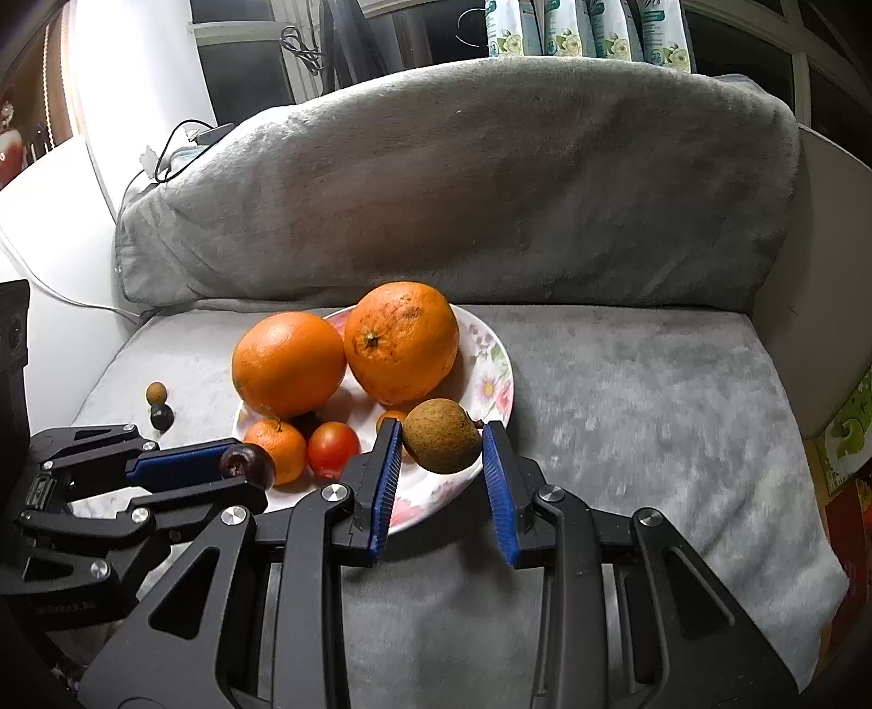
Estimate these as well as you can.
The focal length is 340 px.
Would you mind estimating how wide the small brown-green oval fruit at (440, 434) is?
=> approximately 2.4 cm
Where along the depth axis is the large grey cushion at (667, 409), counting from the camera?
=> approximately 16.6 cm
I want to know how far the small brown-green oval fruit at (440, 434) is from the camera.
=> approximately 11.0 cm
